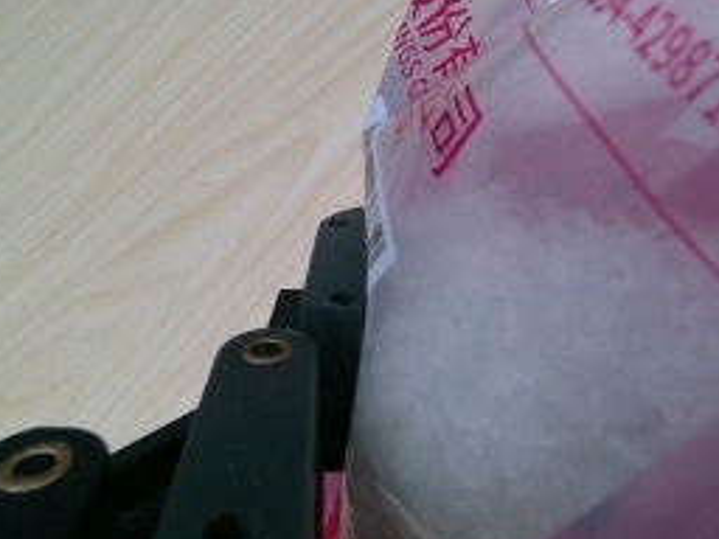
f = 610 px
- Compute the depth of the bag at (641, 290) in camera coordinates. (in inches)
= 2.2
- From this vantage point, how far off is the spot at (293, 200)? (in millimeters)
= 174
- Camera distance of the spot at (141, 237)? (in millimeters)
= 186
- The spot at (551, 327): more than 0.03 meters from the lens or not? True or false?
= True
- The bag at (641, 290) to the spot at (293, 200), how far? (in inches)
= 5.0
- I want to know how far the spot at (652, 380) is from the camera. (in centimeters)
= 5.5
